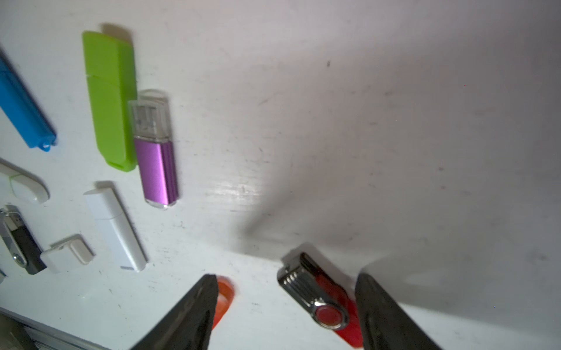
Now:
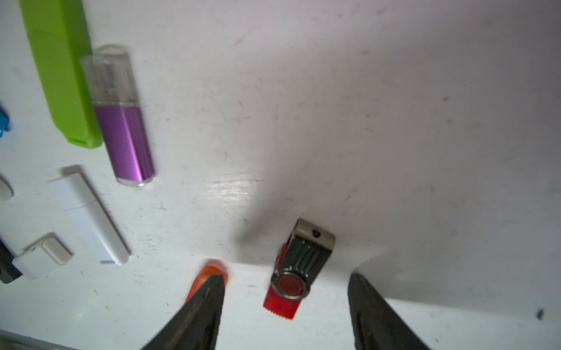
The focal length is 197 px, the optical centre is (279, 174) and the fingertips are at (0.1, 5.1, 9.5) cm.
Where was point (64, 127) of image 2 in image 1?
[106, 153]
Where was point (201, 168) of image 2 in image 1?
[221, 197]
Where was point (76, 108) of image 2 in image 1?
[118, 139]
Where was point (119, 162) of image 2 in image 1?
[150, 187]
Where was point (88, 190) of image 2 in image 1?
[117, 203]
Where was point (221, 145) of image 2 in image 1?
[240, 180]
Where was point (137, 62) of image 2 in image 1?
[175, 106]
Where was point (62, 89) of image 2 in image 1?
[109, 123]
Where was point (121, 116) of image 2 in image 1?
[157, 150]
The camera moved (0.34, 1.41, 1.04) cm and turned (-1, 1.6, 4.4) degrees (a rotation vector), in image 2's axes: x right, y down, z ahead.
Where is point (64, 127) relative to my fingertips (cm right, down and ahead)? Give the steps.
In image 1: (106, 153)
Lens distortion: small
With the camera's turn undone = (106, 153) rotated by (1, -1.6, -4.4) degrees = (94, 163)
Shift in y = 163 - 127 = 36 px
Pixels from centre = 163 - 174 = -11 px
Depth = (focal length * move down - pixels from centre * move ahead) / shift = (197 * 1.41 - (-11) * 1.04) / 36 = (277.77 - (-11.44)) / 36 = 289.21 / 36 = 8.0 cm
Right of the camera = (x - centre x) * depth / focal length = (64 - 279) * 8.0 / 197 = -8.7 cm
Down from the camera = (y - centre y) * depth / focal length = (127 - 174) * 8.0 / 197 = -1.9 cm
Offset = (right, down, depth) - fingertips = (-8.7, -1.9, 8.0) - (0.1, 5.1, 9.5) = (-8.8, -7.0, -1.5) cm
Between the fingers? no
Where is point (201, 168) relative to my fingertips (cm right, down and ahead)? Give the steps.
In image 1: (221, 197)
Lens distortion: small
With the camera's turn undone = (221, 197) rotated by (1, -1.6, -4.4) degrees = (217, 198)
Shift in y = 198 - 168 = 30 px
Pixels from centre = 198 - 174 = 24 px
Depth = (focal length * move down - pixels from centre * move ahead) / shift = (197 * 1.41 - 24 * 1.04) / 30 = (277.77 - 24.96) / 30 = 252.81 / 30 = 8.4 cm
Right of the camera = (x - centre x) * depth / focal length = (201 - 279) * 8.4 / 197 = -3.3 cm
Down from the camera = (y - centre y) * depth / focal length = (168 - 174) * 8.4 / 197 = -0.3 cm
Offset = (right, down, depth) - fingertips = (-3.3, -0.3, 8.4) - (0.1, 5.1, 9.5) = (-3.4, -5.4, -1.1) cm
Between the fingers? no
